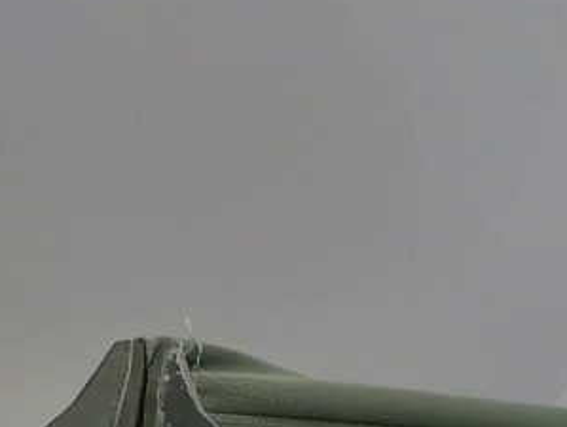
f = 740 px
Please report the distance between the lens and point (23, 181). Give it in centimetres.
It's about 67.1 centimetres away.
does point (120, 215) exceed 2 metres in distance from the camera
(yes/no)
no
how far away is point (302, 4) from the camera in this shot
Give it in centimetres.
It's 68.7 centimetres away.
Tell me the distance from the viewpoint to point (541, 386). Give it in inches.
About 41.9 inches.
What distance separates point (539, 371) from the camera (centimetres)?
About 104.8 centimetres.
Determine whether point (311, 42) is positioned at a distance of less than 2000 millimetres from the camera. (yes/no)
yes
